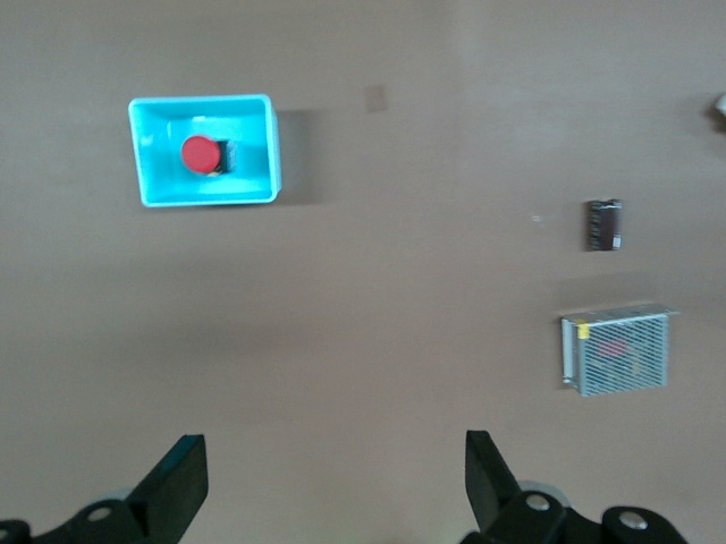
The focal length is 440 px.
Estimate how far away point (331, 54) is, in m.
0.503
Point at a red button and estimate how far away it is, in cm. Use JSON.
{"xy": [200, 150], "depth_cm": 44.8}
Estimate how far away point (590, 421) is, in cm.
61.0
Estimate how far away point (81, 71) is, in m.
0.504
